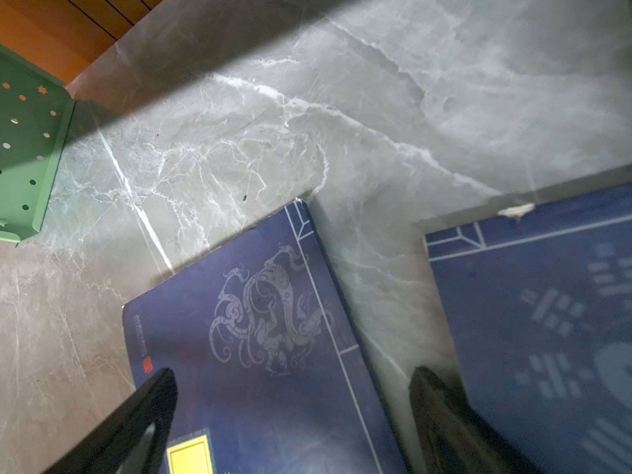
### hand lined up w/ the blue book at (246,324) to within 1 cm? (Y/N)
N

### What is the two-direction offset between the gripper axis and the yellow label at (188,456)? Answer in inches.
left: 1.9 in, down: 2.4 in

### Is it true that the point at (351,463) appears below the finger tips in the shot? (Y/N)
Y

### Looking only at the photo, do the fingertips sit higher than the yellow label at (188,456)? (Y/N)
Y

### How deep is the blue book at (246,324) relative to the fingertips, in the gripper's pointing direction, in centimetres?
roughly 3.5 cm

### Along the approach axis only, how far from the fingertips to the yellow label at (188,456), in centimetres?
roughly 0.7 cm

